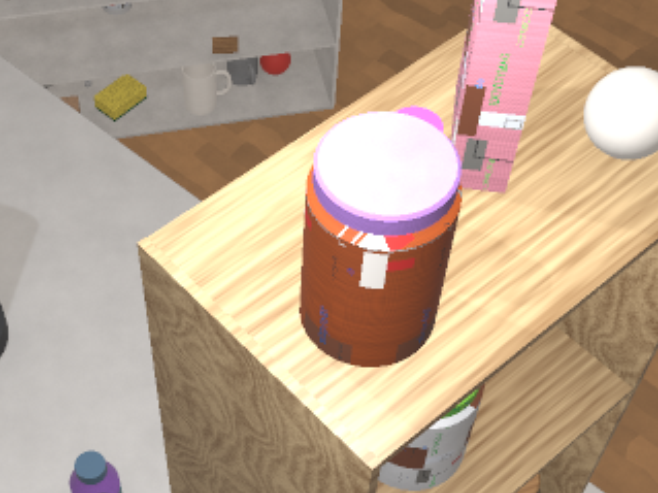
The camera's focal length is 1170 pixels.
(1) Is the gap between the camera and the spot at pixel column 487, row 281 smaller than 1.8m? Reply YES or NO.
Solution: YES
(2) What is the depth value of the spot at pixel column 656, row 415? Tell me briefly.
Solution: About 2.32m.
(3) Judging from the image, how far is the spot at pixel column 487, row 281 from the spot at pixel column 656, row 415? Tell me briefly.
Solution: Around 1.73m, point to point.
(4) How far does the camera sit from the spot at pixel column 168, row 454? Tell me briefly.
Solution: Close to 0.92m.
(5) Judging from the image, how far is the spot at pixel column 124, row 339 from the spot at pixel column 147, row 133? Tell me briefly.
Solution: Close to 1.47m.
(6) For the log: distance between the spot at pixel column 130, row 467 and the spot at pixel column 168, row 454? Tell me briefly.
Solution: Approximately 0.31m.
